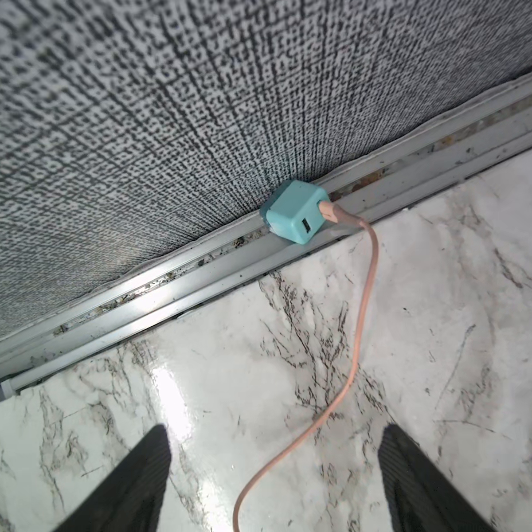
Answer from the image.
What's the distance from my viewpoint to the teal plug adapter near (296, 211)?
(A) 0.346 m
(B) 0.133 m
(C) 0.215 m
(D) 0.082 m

C

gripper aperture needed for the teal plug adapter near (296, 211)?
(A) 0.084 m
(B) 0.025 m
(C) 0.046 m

C

